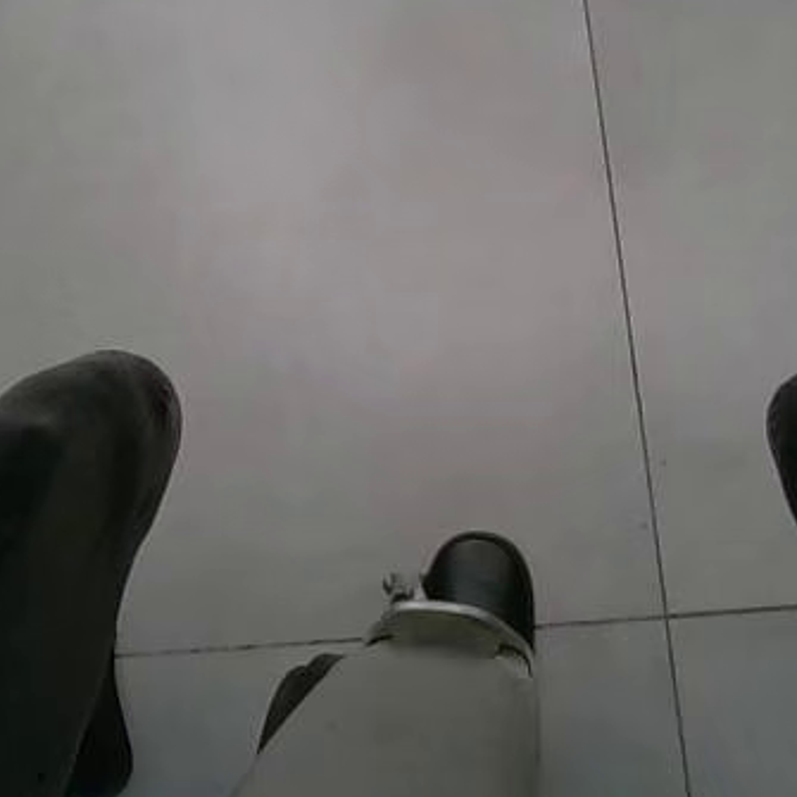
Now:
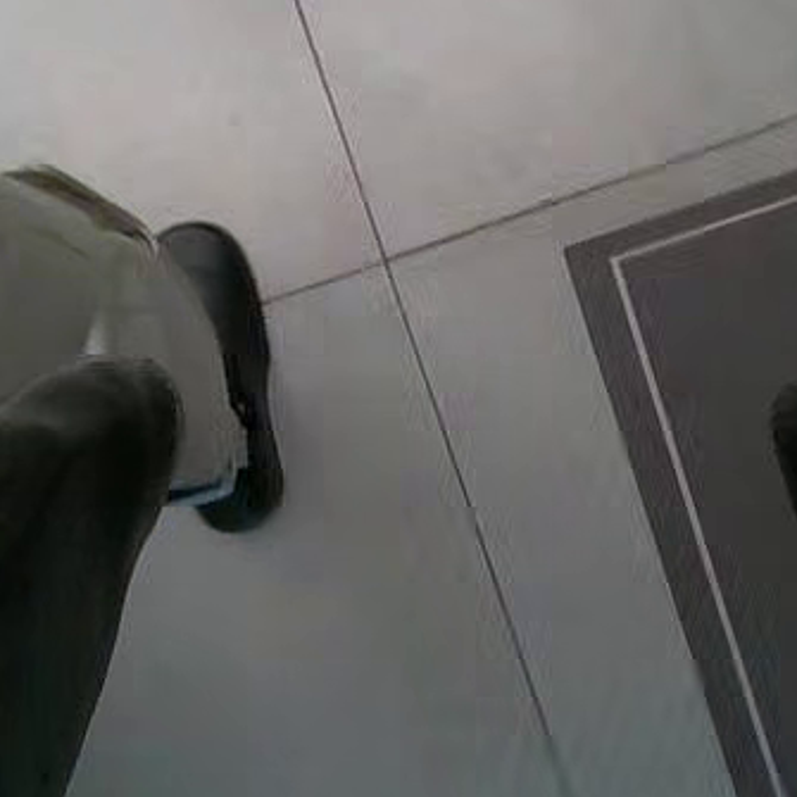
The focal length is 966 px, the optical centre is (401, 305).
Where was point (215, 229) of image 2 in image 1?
[507, 547]
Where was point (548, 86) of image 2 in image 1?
out of view
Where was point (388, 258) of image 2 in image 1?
[670, 614]
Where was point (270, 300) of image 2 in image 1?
[542, 626]
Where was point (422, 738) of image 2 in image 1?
out of view
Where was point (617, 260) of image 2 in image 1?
out of view
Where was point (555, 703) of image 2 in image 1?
out of view
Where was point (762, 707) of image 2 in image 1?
out of view
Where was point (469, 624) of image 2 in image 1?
out of view
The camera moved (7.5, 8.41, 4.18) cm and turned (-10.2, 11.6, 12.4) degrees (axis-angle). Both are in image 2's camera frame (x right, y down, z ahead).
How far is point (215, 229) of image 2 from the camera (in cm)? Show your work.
Match in image 1: (507, 547)
Lens distortion: small
Without the rotation = (507, 547) rotated by (10.2, -11.6, -12.4) degrees = (341, 364)
Disparity in y = 364 - 229 = 135 px
Pixels from centre = 364 - 305 = 59 px
Depth = (focal length * move down - pixels from centre * move ahead) / disparity = (966 * 8.41 - 59 * 4.18) / 135 = (8124.06 - 246.62) / 135 = 7877.44 / 135 = 58.4 cm
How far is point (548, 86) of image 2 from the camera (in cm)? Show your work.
Match in image 1: out of view, so can't triangulate
Depth by eye: about 59.6 cm
